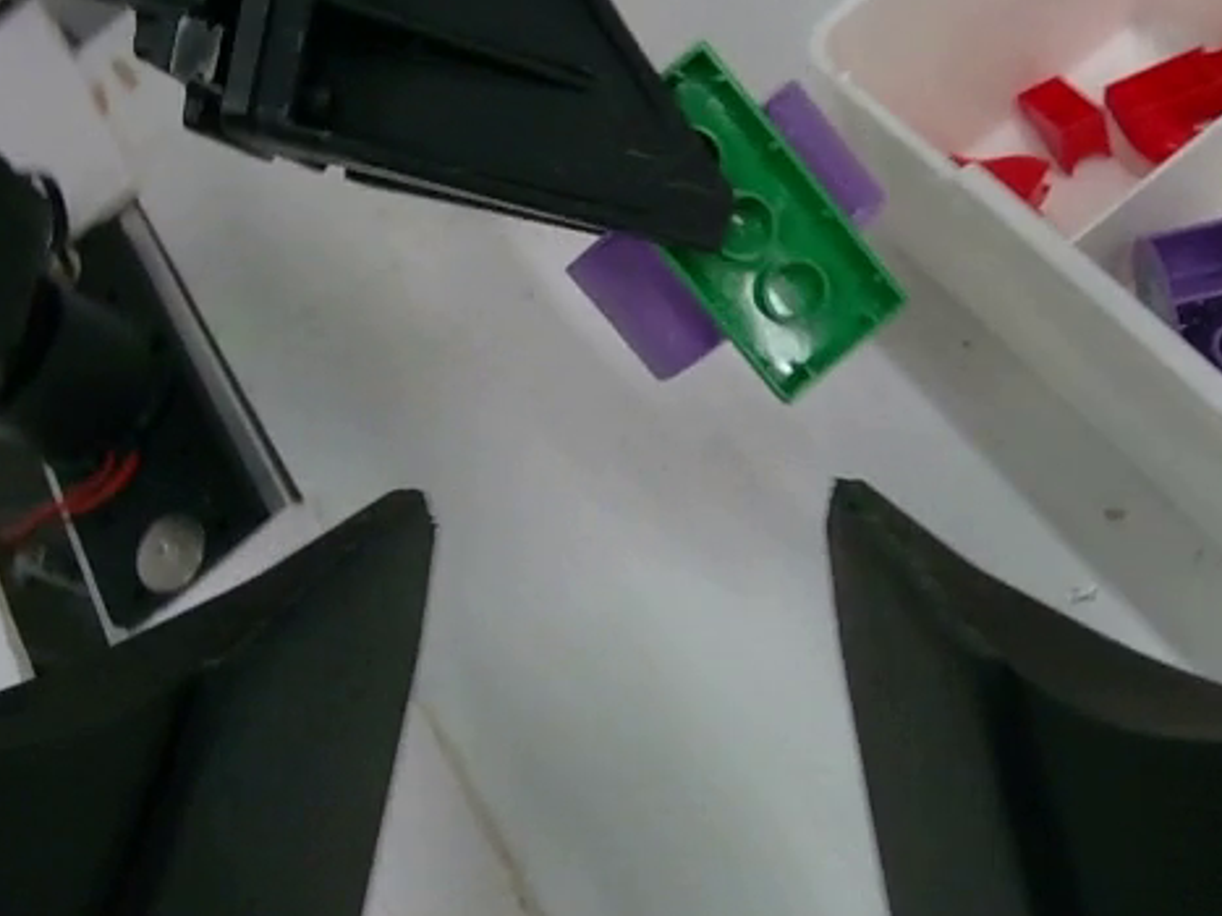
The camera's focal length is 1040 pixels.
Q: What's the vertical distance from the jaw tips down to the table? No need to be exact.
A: 182 mm
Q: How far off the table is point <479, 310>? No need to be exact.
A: 0 mm
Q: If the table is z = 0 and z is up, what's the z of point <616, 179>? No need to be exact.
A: 177 mm
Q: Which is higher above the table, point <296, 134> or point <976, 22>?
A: point <296, 134>
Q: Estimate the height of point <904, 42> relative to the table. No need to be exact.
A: 69 mm
